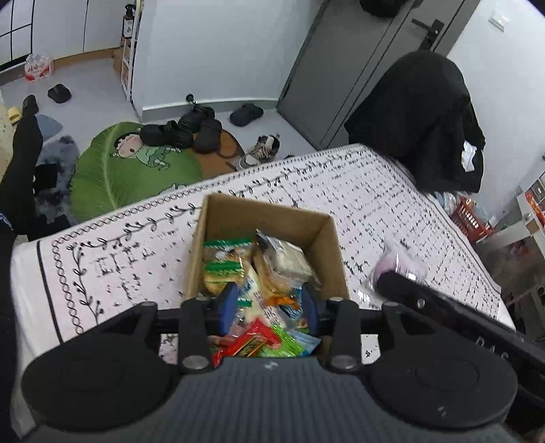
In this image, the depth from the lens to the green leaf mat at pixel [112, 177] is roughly 85.4 cm.
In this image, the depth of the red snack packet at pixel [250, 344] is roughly 22.6 cm.
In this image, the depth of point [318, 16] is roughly 108.4 cm.
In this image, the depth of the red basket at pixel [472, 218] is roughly 57.0 cm.
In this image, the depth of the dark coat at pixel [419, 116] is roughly 52.4 cm.
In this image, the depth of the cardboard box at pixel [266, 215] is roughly 29.3 cm.
